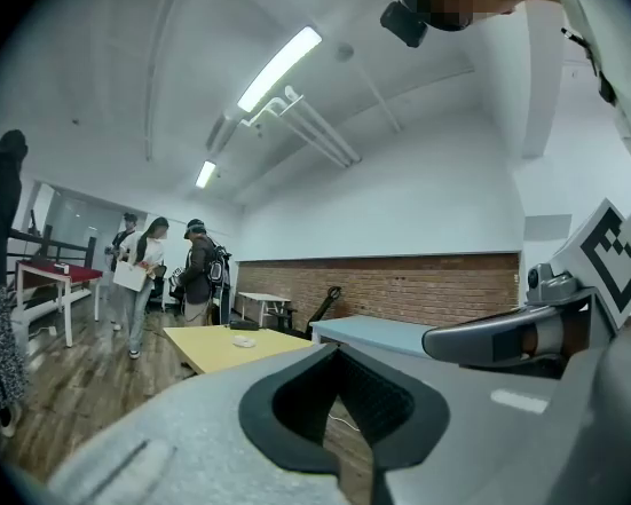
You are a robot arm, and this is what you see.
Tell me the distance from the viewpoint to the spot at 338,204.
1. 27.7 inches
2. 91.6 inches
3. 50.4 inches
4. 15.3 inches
2. 91.6 inches
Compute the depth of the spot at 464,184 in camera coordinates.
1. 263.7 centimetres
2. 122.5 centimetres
2. 122.5 centimetres
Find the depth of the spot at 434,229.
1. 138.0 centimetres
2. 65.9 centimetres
1. 138.0 centimetres
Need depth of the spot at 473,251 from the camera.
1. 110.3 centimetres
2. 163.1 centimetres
1. 110.3 centimetres
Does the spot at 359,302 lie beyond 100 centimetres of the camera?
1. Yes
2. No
1. Yes
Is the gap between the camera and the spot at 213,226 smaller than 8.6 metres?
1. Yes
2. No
1. Yes
